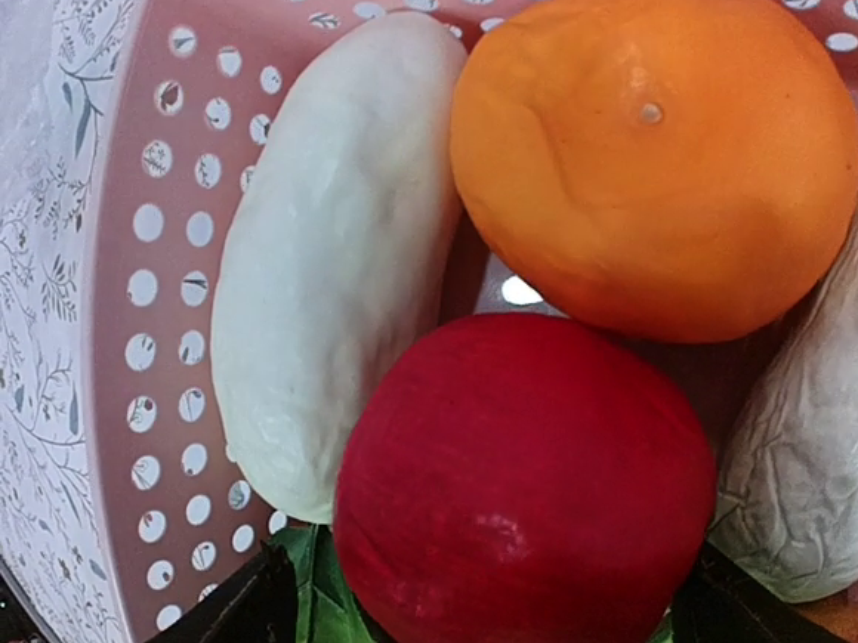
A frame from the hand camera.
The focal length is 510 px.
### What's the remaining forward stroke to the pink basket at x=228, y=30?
6.8 cm

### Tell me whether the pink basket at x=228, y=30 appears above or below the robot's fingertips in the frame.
above

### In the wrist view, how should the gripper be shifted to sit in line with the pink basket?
6.7 cm left / 10.9 cm up

